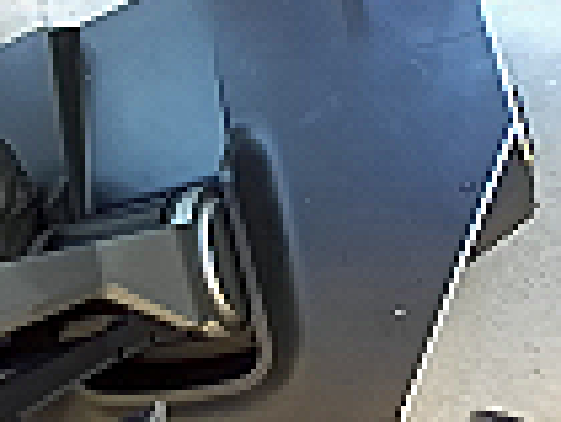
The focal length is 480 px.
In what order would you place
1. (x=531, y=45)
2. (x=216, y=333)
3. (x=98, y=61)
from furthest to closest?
1. (x=531, y=45)
2. (x=98, y=61)
3. (x=216, y=333)

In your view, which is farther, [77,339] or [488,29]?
[488,29]

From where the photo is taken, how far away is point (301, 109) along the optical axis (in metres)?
0.423

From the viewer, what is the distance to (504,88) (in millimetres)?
378

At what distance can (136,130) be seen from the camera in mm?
523

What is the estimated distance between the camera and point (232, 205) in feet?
1.301

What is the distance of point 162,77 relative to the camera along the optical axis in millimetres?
515

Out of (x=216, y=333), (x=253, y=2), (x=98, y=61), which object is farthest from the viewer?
(x=98, y=61)

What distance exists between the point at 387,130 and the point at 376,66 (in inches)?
2.19

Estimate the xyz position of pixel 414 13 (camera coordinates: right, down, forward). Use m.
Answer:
(0.109, -0.162, 0.400)

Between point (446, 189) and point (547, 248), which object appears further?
point (547, 248)

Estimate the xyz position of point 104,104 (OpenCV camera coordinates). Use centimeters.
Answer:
(-20.1, -12.2, 53.9)

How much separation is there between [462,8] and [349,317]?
0.263 meters

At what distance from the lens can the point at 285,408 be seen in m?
0.408

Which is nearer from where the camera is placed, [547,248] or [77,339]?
[77,339]

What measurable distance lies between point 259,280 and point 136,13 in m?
0.343

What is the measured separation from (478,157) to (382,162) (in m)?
0.072

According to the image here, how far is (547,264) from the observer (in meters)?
0.653

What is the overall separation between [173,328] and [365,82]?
0.251 meters

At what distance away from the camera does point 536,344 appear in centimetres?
66.1

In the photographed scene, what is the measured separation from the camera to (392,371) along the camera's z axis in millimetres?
389

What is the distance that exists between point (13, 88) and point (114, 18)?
0.467ft

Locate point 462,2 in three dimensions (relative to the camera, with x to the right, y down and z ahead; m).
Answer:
(0.143, -0.165, 0.389)
